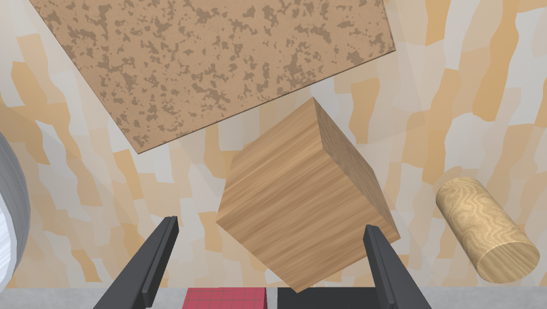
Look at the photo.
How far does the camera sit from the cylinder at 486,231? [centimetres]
16.9

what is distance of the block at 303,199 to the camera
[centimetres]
14.7

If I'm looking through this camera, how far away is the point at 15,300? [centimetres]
151.8

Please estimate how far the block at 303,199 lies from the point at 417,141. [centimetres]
8.8

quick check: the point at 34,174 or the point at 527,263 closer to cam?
point at 527,263

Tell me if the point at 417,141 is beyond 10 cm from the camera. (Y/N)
Y

